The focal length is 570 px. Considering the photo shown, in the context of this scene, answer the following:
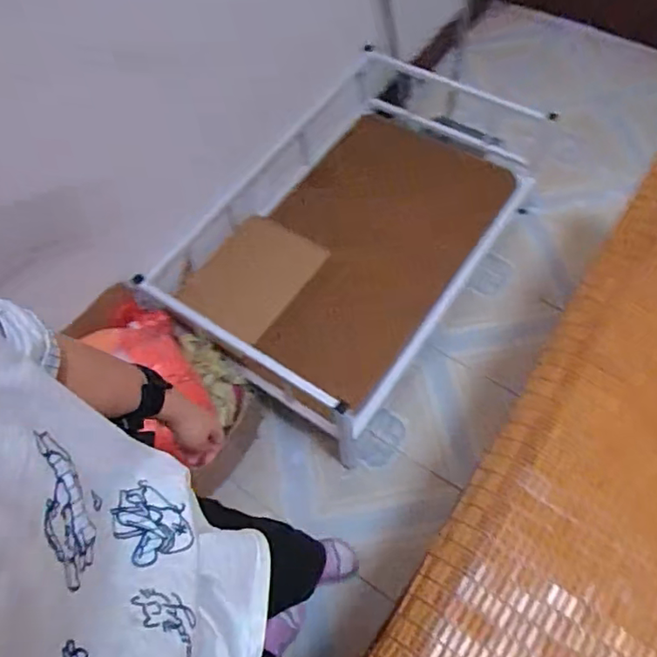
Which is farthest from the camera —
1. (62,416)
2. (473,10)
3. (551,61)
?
(473,10)

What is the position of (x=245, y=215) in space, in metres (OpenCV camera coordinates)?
(-0.210, -0.285, 1.449)

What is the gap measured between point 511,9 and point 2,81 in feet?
5.79

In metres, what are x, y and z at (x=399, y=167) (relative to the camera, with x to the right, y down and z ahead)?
(0.199, -0.451, 1.610)

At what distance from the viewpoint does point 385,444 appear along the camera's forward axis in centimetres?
142.0

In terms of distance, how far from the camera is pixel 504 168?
154.6cm

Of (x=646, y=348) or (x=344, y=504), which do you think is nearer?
(x=646, y=348)

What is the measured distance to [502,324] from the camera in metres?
1.53

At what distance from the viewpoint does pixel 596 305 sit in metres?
1.04

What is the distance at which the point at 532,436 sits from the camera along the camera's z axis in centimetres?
91.6

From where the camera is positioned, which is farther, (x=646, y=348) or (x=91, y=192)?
(x=646, y=348)

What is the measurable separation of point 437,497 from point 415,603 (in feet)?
1.87

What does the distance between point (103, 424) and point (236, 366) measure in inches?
35.87

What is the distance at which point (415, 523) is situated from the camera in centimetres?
137.8

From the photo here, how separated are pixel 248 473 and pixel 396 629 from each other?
0.66 metres

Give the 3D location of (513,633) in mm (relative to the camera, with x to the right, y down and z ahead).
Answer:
(256, 421, 793)

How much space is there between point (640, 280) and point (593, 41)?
3.826 ft

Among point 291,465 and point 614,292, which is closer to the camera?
point 614,292

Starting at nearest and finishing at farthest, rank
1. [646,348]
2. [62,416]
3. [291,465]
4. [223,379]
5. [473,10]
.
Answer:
1. [62,416]
2. [646,348]
3. [223,379]
4. [291,465]
5. [473,10]

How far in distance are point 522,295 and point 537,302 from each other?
0.04 m

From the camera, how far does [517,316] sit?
60.12 inches

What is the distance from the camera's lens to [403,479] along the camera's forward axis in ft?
4.51

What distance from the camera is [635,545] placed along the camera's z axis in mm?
829
